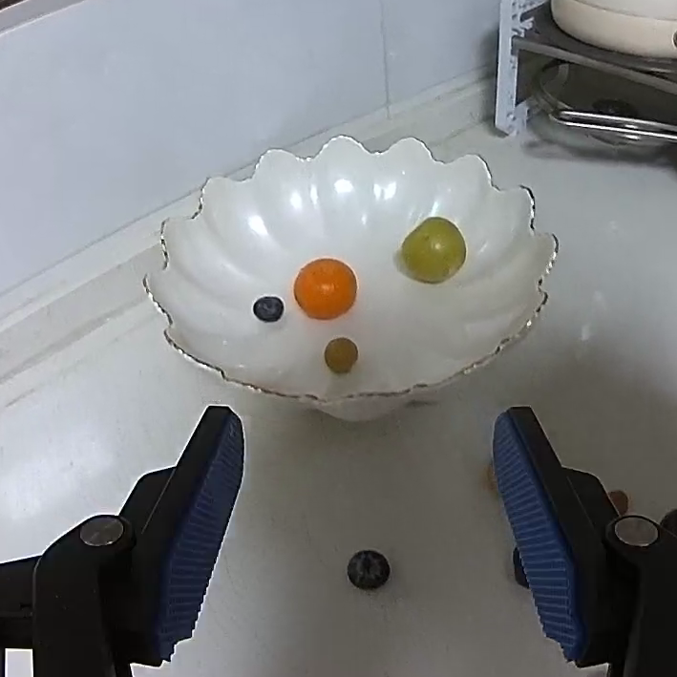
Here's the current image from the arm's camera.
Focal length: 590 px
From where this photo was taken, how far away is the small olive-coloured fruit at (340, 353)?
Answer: 39 centimetres.
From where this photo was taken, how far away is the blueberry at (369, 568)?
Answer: 28 centimetres.
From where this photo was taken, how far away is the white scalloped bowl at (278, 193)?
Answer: 50 centimetres.
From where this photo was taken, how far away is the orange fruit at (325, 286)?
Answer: 42 centimetres.
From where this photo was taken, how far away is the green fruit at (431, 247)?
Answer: 43 centimetres.
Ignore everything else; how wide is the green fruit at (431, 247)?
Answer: Something like 5 centimetres.
